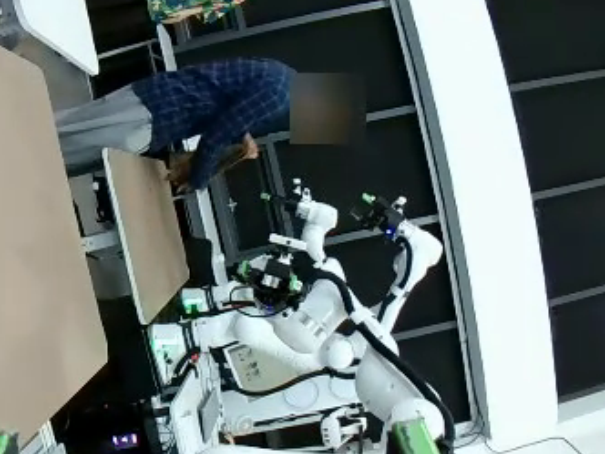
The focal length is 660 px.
Looking at this photo, what's the depth of the surface at (30, 420), in m?
0.80
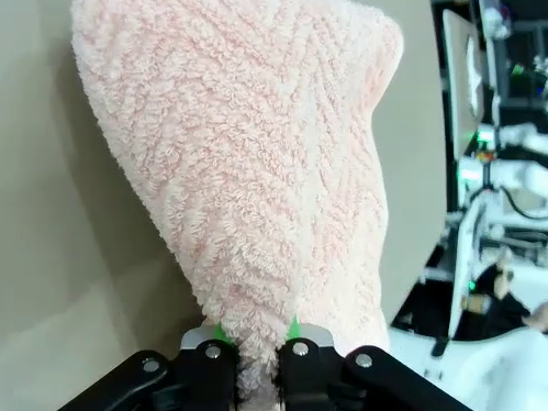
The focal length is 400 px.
Looking at this photo, what's the depth of the surface at (137, 201), in m?
0.17
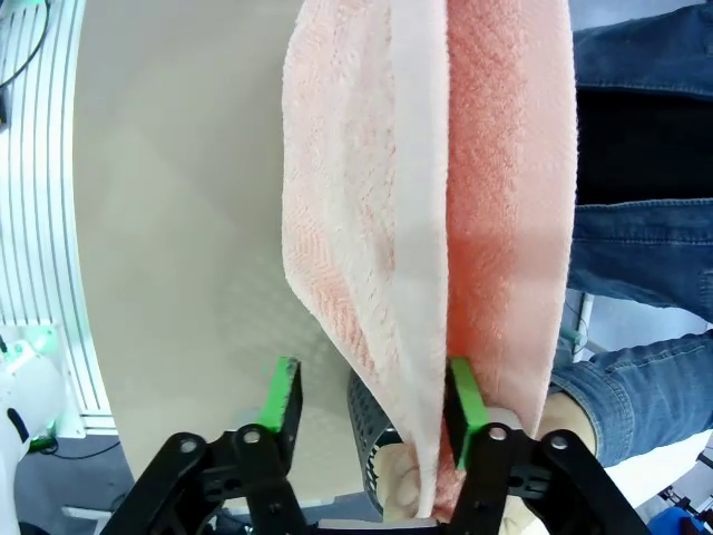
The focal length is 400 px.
Looking at this photo, what's the depth of the surface at (70, 412), in m?
0.61
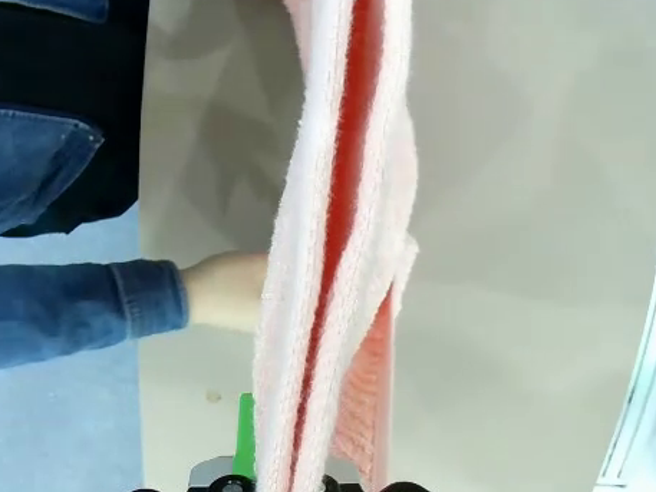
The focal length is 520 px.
Looking at this photo, what's the depth of the surface at (155, 314), in m?
0.43
